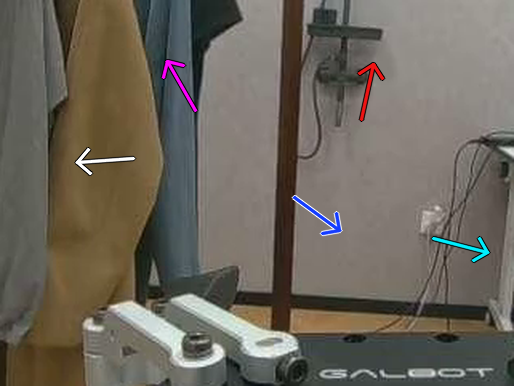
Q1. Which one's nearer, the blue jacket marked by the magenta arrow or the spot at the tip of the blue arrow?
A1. The blue jacket marked by the magenta arrow.

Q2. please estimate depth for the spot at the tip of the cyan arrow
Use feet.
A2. 7.7ft.

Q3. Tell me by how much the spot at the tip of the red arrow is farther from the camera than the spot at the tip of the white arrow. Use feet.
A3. 4.4ft.

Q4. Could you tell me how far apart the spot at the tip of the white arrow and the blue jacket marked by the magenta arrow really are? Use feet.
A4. 0.7ft.

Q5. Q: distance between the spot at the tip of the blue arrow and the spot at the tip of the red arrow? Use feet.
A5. 2.1ft.

